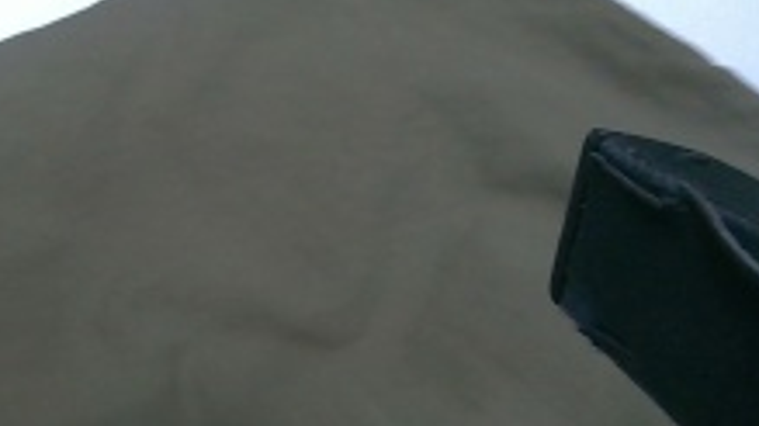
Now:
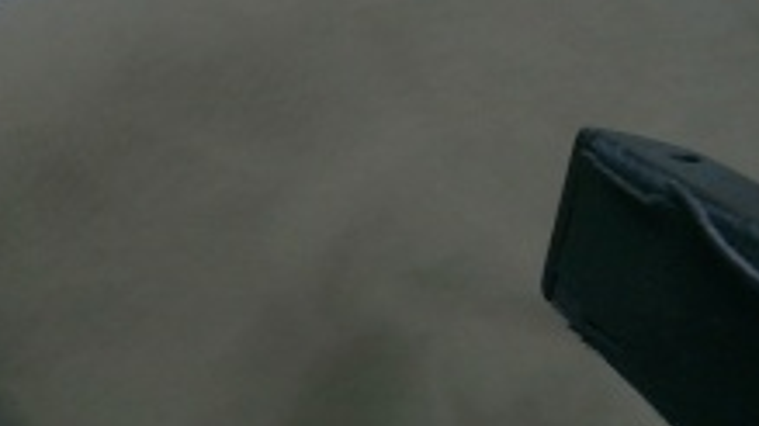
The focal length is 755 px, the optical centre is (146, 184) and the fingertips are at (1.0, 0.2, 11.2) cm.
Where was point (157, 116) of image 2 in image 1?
out of view
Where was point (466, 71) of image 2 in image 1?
[223, 150]
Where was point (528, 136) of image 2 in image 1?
[270, 197]
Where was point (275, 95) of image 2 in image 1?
[70, 175]
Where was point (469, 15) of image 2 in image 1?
[227, 108]
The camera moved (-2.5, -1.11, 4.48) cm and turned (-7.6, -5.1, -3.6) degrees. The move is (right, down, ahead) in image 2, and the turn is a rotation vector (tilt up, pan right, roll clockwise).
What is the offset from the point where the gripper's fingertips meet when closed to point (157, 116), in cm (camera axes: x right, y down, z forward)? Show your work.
Same point in image 1: out of view, so can't triangulate
Depth ≈ 13.4 cm
Right of the camera = (x - centre x) * depth / focal length = (157 - 146) * 13.4 / 755 = 0.2 cm
Down from the camera = (y - centre y) * depth / focal length = (116 - 184) * 13.4 / 755 = -1.2 cm
From the fingertips = (right, down, depth) - fingertips = (0.2, -1.2, 13.4) - (1.0, 0.2, 11.2) = (-0.8, -1.4, 2.2) cm
Would closing now pinch that exact spot? no
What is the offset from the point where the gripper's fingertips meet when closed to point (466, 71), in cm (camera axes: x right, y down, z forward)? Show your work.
Same point in image 1: (223, 150)
Lens distortion: small
Corrected for the turn = (223, 150) rotated by (7.6, 5.1, 3.6) degrees = (299, 55)
Parallax in x = 299 - 466 = -167 px
Pixels from centre = 299 - 146 = 153 px
Depth = (focal length * move right - pixels from centre * move ahead) / parallax = (755 * (-2.5) - 153 * 4.48) / (-167) = (-1887.5 - 685.44) / (-167) = -2572.94 / (-167) = 15.4 cm
Right of the camera = (x - centre x) * depth / focal length = (466 - 146) * 15.4 / 755 = 6.5 cm
Down from the camera = (y - centre y) * depth / focal length = (71 - 184) * 15.4 / 755 = -2.3 cm
From the fingertips = (right, down, depth) - fingertips = (6.5, -2.3, 15.4) - (1.0, 0.2, 11.2) = (5.5, -2.5, 4.2) cm
Would closing now pinch that exact spot? no
